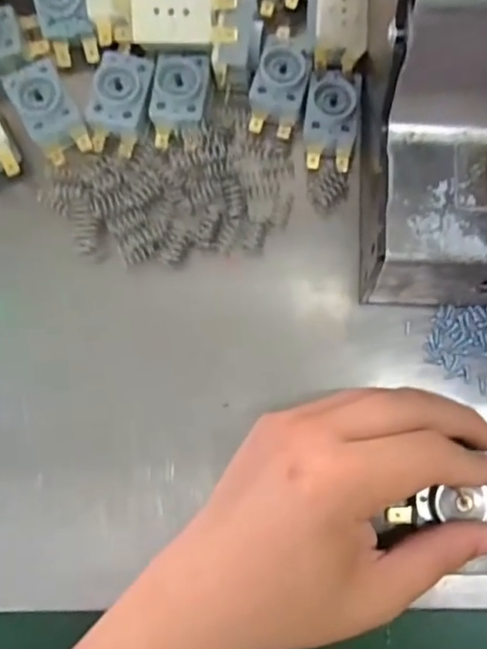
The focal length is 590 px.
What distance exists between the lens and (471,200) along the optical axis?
21.5 centimetres

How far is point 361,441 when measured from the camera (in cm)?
20.8

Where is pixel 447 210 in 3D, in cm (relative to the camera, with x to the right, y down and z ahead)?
(7.7, -4.2, 21.6)

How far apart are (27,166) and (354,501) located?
0.240 meters

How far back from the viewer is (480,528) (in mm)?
226

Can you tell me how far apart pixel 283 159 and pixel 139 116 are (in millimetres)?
74

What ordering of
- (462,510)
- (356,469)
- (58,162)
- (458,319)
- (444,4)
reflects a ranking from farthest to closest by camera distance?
(58,162)
(458,319)
(462,510)
(356,469)
(444,4)

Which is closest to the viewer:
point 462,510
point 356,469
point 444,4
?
point 444,4

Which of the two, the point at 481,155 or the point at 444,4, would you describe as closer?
the point at 444,4

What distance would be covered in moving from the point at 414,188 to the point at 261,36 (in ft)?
0.451

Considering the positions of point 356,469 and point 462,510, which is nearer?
point 356,469

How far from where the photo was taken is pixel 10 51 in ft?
1.067

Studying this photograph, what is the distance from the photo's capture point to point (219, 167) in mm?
303

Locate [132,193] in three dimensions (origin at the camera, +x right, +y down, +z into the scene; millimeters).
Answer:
(-53, -65, 311)

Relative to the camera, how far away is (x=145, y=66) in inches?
12.24

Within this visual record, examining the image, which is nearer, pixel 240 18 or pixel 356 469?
pixel 356 469

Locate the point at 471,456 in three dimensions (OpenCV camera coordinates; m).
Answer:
(0.090, 0.052, 0.220)

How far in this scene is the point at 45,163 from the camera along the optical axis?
0.320 metres

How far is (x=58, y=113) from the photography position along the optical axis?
31.2 cm

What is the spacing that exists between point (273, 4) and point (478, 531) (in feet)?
0.921

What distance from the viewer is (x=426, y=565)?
0.220m

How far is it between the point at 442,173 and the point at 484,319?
3.77 inches

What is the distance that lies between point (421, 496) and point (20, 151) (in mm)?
260
